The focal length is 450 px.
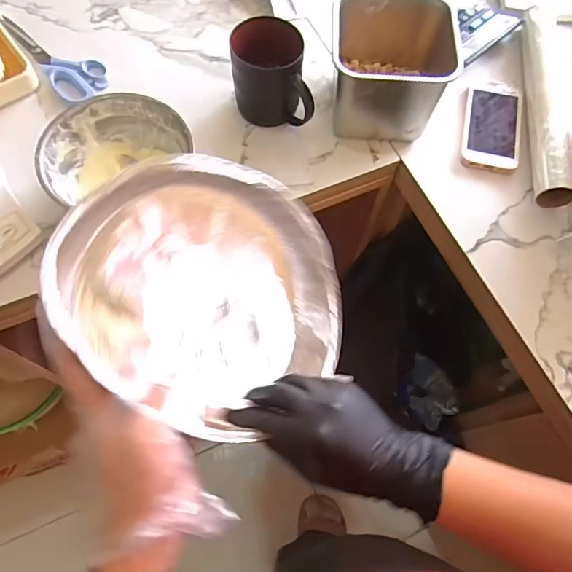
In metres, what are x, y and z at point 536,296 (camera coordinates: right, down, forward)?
(0.276, 0.012, 0.492)

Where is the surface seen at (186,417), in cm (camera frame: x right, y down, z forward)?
(-7.9, 10.4, 35.5)

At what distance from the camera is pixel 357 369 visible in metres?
0.827

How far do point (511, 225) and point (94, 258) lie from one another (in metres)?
0.453

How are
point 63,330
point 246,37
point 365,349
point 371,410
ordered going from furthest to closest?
1. point 365,349
2. point 246,37
3. point 371,410
4. point 63,330

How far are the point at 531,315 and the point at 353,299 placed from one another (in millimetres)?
363

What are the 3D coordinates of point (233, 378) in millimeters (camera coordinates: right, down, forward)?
(-45, 80, 389)

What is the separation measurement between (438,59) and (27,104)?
51.4cm

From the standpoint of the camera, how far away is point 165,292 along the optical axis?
0.364 metres

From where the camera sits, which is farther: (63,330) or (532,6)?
(532,6)

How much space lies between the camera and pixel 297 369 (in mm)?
413

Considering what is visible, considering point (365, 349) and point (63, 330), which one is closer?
point (63, 330)

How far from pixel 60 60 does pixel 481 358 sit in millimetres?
798

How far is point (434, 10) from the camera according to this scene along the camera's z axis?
1.704 ft

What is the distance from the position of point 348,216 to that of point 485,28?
32.0 cm

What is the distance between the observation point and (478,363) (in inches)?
31.95

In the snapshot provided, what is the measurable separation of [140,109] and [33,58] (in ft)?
0.606

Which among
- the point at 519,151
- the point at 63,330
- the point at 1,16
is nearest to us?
the point at 63,330

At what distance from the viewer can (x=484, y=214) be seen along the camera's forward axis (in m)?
0.526

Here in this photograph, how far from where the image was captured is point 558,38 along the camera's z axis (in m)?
0.609

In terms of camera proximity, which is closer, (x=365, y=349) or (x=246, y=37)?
(x=246, y=37)

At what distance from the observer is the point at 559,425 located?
1.517 ft

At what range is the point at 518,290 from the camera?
0.495 metres
